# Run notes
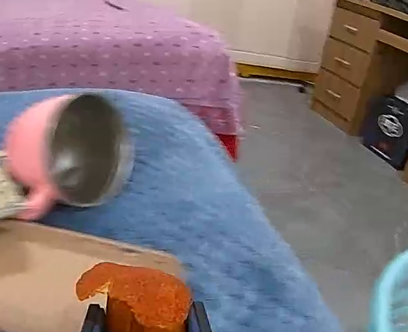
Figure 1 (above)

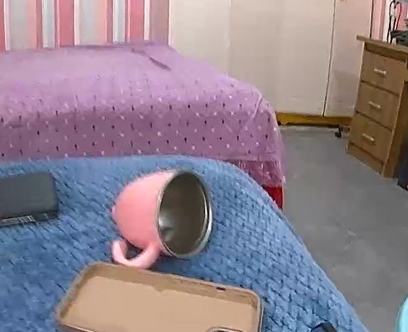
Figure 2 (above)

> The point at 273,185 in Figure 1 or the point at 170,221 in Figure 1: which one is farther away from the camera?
The point at 273,185 in Figure 1
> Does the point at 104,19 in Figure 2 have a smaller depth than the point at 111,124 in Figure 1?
No
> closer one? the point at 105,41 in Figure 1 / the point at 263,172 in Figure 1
The point at 105,41 in Figure 1
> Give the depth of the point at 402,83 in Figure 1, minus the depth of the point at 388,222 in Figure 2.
40.5 centimetres
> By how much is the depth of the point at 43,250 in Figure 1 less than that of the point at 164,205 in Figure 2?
17.4 centimetres
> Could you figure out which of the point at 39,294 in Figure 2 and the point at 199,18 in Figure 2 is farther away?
The point at 199,18 in Figure 2
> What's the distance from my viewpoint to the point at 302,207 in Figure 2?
Approx. 163.3 centimetres
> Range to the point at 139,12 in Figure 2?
Approx. 279.7 centimetres
